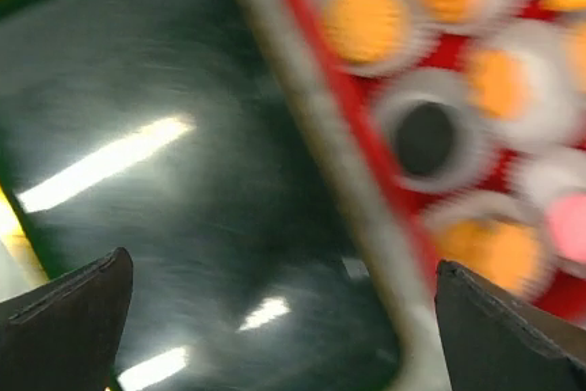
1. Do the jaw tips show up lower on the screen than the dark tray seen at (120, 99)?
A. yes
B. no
A
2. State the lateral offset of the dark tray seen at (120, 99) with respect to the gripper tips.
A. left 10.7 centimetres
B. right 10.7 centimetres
A
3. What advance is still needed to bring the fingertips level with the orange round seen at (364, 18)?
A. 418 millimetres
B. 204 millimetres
B
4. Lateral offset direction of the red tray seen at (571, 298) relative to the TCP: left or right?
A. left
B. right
B
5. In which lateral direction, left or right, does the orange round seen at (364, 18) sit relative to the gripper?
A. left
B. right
B
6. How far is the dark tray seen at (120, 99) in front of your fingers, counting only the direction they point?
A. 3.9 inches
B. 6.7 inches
B
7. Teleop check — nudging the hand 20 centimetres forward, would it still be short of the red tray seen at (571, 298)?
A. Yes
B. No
B
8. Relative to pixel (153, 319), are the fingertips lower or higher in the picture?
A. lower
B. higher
B
